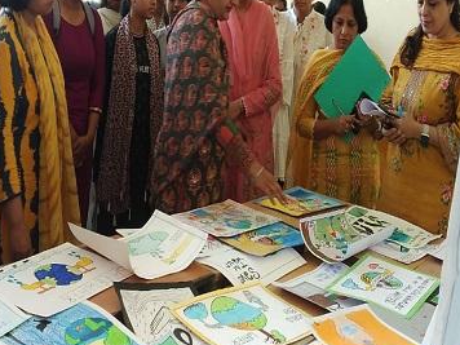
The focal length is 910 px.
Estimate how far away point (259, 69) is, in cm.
431.0
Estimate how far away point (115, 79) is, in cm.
423.0
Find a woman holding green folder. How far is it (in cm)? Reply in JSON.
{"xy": [339, 136], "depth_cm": 389.4}
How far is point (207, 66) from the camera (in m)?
3.421
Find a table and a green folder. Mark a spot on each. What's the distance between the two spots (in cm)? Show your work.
Table: at (216, 279), depth ~ 278.2 cm
Green folder: at (352, 80), depth ~ 358.8 cm
Gap in the image plane ~ 83.0 cm
Depth gap = 358.8 - 278.2 = 80.6 cm
Total distance = sqrt(gap in the image plane**2 + depth gap**2) = sqrt(83.0**2 + 80.6**2) = 115.7 cm
